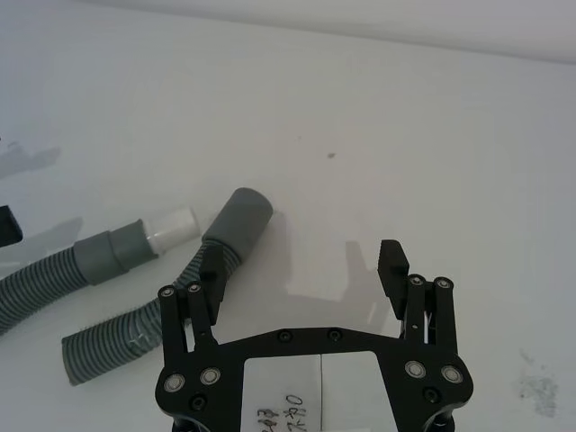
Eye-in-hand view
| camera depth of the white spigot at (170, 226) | 0.188 metres |
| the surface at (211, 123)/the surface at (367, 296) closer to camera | the surface at (367, 296) |
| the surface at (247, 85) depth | 0.283 metres |
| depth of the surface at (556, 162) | 0.253 metres |
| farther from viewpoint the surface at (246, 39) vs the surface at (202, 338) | the surface at (246, 39) |
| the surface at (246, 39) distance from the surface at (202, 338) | 0.281 metres |
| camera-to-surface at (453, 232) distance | 0.226 metres |
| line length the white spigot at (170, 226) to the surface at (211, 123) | 0.104 metres |
